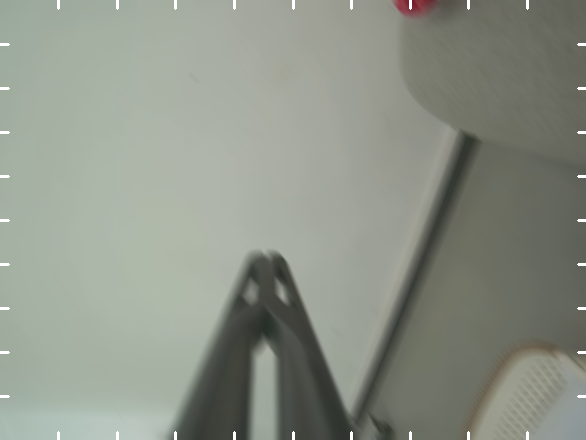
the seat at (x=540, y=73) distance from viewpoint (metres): 0.193
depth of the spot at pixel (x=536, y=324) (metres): 0.510
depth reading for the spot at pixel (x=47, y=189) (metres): 0.581
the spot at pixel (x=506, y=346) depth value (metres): 0.560
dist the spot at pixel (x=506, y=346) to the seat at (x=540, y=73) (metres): 0.550
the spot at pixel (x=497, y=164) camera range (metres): 0.634
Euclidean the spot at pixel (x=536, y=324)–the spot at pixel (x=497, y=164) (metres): 0.313
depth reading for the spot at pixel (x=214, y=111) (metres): 0.580
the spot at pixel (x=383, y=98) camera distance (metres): 0.622
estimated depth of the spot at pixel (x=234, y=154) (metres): 0.619
